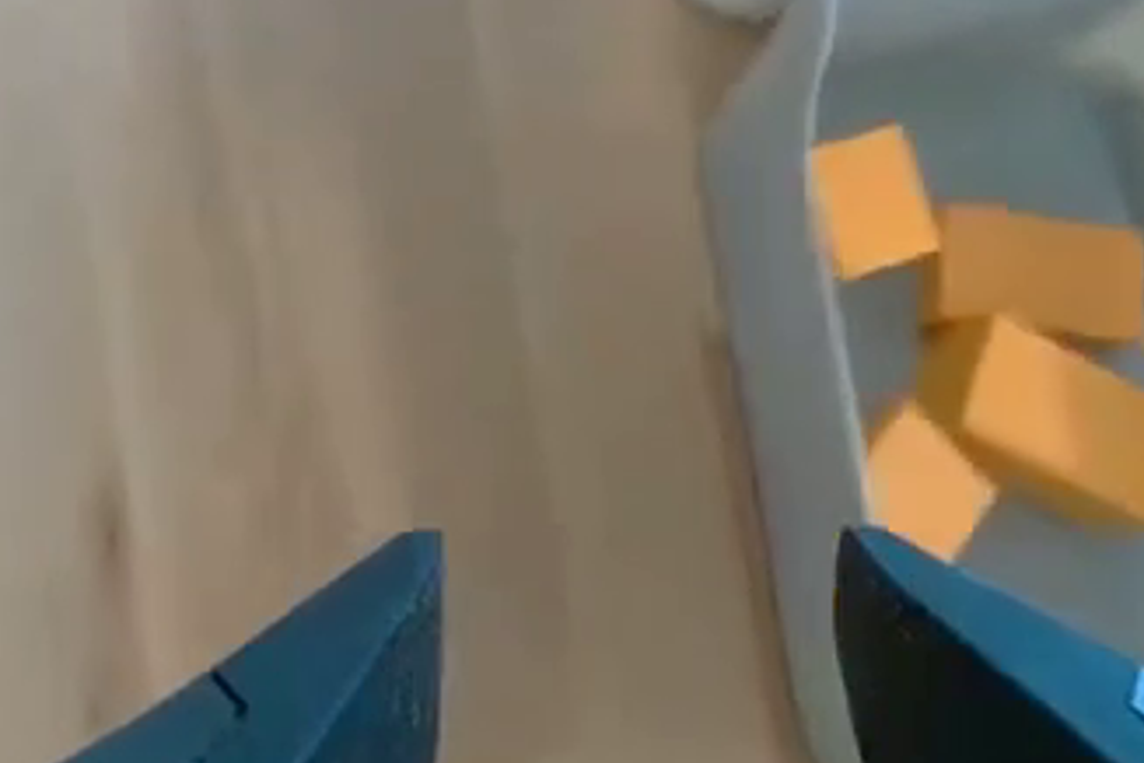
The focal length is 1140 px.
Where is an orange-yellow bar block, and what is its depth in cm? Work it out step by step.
Pixel: (1072, 435)
Edges: (1021, 492), (1087, 361)
Apparent size = sqrt((1087 - 1021)^2 + (492 - 361)^2) = 147 px
True size: about 3.5 cm
Distance from the camera = focal length * true size / apparent size = 1140 * 3.5 / 147 = 27.1 cm
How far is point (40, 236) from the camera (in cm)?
24.0
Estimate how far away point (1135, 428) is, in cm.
26.8
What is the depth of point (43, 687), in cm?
22.7
